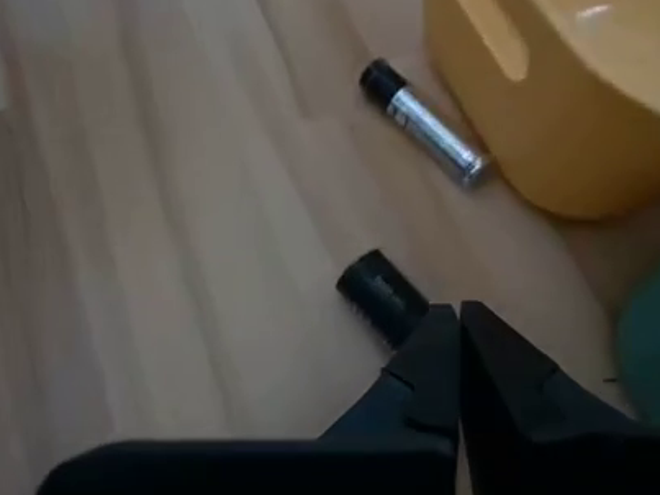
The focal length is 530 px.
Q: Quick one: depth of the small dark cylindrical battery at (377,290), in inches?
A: 4.8 inches or so.
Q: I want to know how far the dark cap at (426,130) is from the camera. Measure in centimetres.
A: Its depth is about 14.1 centimetres.
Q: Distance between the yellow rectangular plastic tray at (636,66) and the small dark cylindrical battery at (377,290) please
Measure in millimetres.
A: Estimated: 112 millimetres.
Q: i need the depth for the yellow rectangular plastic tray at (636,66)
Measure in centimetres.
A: Roughly 15.4 centimetres from the viewpoint.
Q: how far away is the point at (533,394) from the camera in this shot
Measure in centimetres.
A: I'd say 6.4 centimetres.
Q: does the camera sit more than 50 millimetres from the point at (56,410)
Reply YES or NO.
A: YES
